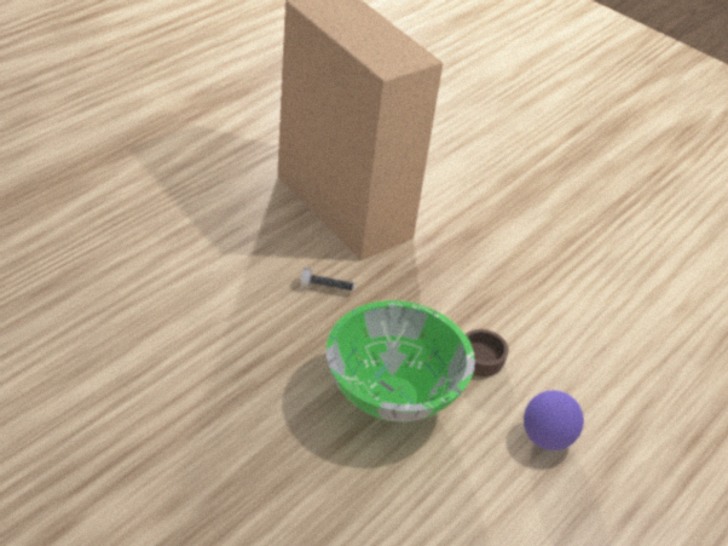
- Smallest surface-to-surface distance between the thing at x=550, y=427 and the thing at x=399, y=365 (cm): 4.3
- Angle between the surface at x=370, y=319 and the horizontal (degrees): 71
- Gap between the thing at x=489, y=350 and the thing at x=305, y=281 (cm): 9.1
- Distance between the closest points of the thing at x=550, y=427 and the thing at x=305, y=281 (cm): 16.2
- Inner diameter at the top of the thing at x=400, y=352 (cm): 8.8
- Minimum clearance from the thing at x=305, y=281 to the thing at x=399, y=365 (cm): 5.8
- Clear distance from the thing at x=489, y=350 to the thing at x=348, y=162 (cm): 11.2
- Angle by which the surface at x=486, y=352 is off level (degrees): 0
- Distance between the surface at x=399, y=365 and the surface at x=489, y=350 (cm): 7.1
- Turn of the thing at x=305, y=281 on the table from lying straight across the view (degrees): 10
